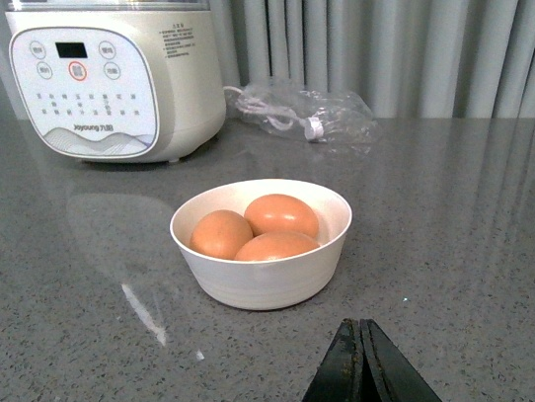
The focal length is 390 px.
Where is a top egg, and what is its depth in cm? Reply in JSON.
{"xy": [272, 212], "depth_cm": 28.0}
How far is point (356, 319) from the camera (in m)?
0.24
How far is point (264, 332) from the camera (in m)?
0.23
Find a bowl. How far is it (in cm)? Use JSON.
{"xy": [283, 281], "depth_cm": 22.5}
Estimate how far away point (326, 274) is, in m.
0.25
